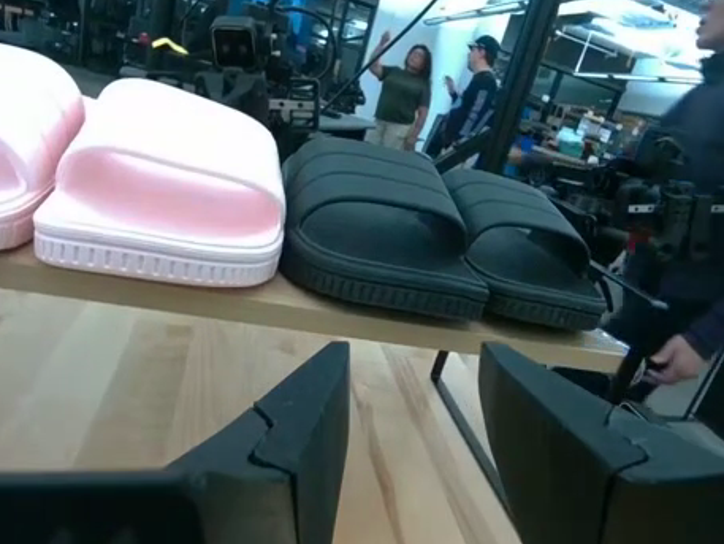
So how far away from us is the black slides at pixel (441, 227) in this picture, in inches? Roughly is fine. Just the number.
10

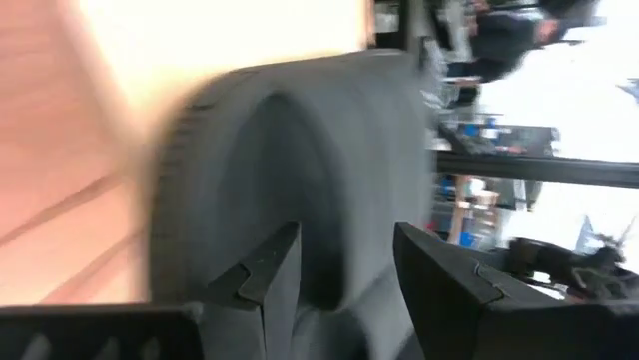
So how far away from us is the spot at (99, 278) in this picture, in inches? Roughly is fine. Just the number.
9

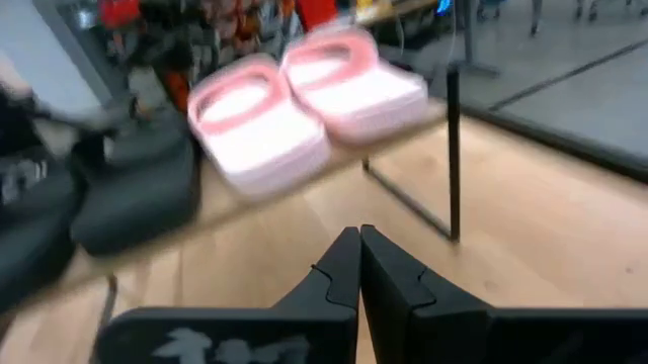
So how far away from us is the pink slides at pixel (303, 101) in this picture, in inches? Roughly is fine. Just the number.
12

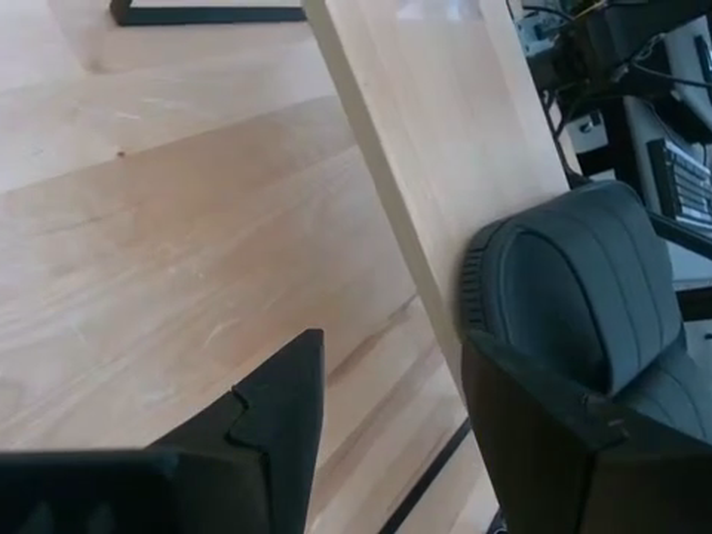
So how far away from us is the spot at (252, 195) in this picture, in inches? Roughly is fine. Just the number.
13

